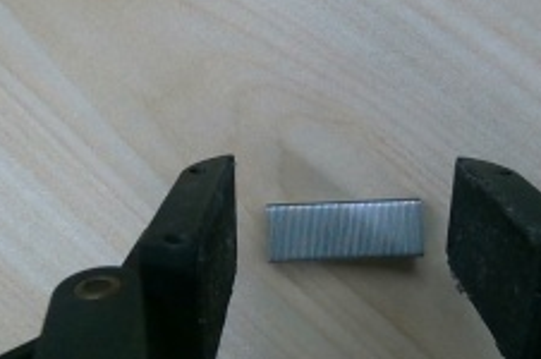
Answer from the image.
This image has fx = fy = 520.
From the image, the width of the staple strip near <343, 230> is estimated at 13mm.
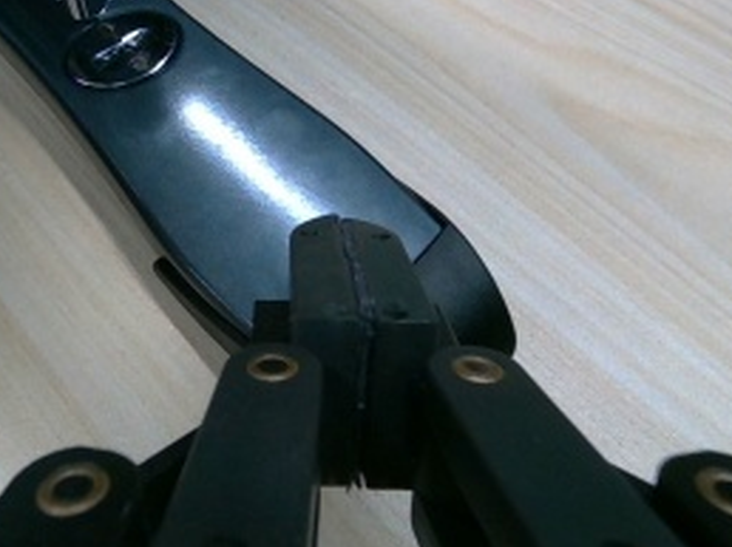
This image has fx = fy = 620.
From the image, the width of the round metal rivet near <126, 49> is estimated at 26mm.
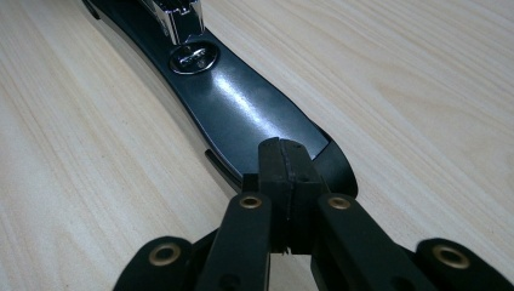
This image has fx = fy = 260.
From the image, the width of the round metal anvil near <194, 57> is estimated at 25mm.
